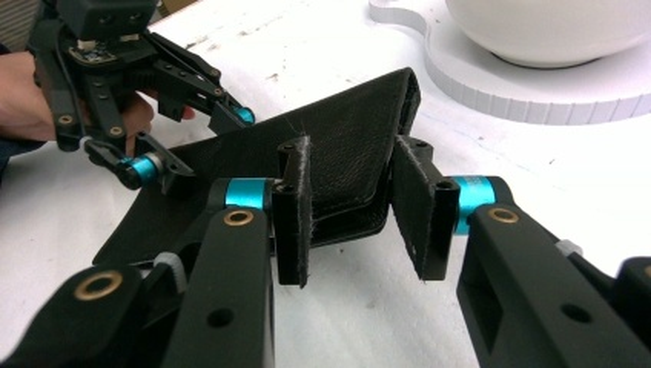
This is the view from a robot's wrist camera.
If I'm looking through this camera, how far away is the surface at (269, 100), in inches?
Maybe 11.0 inches.

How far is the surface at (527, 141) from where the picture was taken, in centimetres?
Approximately 18.5 centimetres.

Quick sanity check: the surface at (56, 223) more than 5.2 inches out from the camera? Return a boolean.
True

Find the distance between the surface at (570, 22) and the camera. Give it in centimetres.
It's roughly 15.7 centimetres from the lens.

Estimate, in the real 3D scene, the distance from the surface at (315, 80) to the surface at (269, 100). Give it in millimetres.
About 42 millimetres.

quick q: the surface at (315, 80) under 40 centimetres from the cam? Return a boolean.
True

